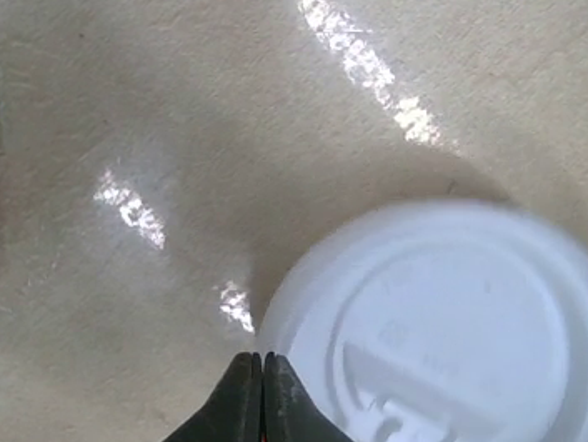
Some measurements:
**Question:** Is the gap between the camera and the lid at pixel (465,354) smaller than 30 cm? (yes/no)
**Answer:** Yes.

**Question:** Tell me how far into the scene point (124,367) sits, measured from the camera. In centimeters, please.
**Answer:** About 19.0 cm from the camera.

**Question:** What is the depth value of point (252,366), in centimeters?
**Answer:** Close to 13.0 cm.

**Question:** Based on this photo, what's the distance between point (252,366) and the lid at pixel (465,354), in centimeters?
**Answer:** 6.8 cm or so.

